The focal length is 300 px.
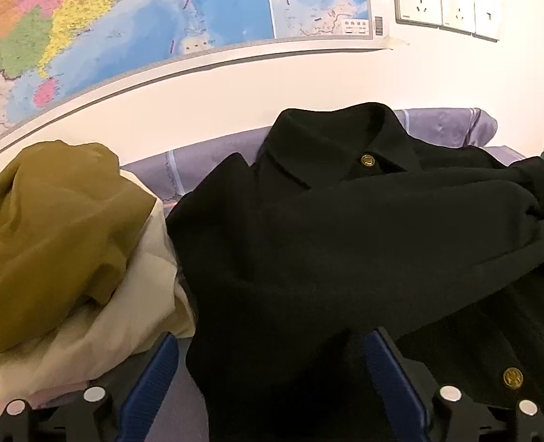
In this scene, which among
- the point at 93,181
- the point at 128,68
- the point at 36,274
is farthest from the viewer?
the point at 128,68

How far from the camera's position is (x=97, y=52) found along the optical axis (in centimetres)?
25.8

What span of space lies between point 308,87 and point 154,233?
264 millimetres

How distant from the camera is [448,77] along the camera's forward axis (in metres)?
0.39

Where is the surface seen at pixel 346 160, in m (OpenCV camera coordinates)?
(0.072, -0.059, 0.280)

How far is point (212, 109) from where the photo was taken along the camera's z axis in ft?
1.12

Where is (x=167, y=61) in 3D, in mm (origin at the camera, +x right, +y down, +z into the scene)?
(-116, -185, 292)

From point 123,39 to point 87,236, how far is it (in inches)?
9.71

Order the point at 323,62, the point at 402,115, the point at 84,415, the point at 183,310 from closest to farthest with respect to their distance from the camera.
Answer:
1. the point at 84,415
2. the point at 183,310
3. the point at 323,62
4. the point at 402,115

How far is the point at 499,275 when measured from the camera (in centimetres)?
14.4

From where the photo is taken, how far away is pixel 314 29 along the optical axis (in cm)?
31.3

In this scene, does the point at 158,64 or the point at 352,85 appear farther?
the point at 352,85

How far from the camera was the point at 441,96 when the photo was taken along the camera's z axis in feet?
1.33

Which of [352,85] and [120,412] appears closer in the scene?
[120,412]

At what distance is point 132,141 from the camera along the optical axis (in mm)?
331

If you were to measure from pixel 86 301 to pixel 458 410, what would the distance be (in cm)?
19.0

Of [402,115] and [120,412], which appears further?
[402,115]

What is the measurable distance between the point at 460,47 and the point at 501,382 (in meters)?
0.49

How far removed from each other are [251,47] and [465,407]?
36.6 centimetres

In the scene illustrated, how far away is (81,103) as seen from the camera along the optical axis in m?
0.28

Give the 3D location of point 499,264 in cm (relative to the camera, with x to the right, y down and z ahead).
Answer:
(14.4, 2.2, 14.8)

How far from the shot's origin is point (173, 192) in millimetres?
355

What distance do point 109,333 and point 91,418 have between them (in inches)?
4.46
